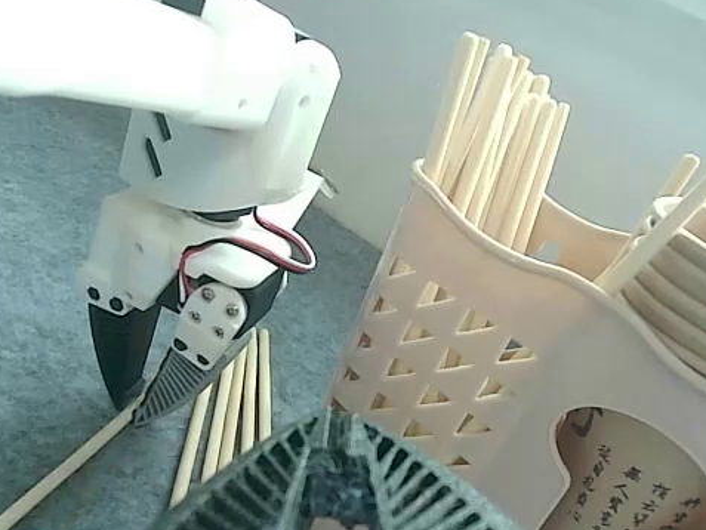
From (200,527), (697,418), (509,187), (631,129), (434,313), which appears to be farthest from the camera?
(631,129)

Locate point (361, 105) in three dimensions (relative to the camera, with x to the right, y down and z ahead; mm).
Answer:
(7, -126, 537)

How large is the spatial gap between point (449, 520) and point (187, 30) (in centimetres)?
15.1

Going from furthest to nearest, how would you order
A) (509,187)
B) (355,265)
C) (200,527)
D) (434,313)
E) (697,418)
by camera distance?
1. (355,265)
2. (509,187)
3. (434,313)
4. (697,418)
5. (200,527)

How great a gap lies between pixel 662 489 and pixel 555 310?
0.060 metres

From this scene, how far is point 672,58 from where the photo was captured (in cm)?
40.7

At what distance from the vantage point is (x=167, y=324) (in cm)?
36.0

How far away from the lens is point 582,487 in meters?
0.199

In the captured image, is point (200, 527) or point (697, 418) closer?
point (200, 527)

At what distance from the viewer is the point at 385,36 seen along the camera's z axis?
515 mm

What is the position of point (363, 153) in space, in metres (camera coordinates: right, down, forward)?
(0.009, -0.090, 0.543)

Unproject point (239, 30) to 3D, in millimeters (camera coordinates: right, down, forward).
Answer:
(-33, -68, 202)

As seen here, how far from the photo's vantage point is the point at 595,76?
0.435 m

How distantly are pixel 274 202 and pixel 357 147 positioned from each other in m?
0.308

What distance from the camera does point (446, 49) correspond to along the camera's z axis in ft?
1.607

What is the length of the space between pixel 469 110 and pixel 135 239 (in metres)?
0.127

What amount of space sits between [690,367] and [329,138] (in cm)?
42.7

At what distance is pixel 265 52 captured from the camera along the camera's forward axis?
0.689 feet

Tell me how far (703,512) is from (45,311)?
295mm

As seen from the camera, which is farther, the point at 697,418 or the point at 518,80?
the point at 518,80

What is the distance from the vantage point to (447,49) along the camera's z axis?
48.9 centimetres

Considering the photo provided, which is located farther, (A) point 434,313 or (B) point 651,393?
(A) point 434,313

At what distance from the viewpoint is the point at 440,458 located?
22.2 cm
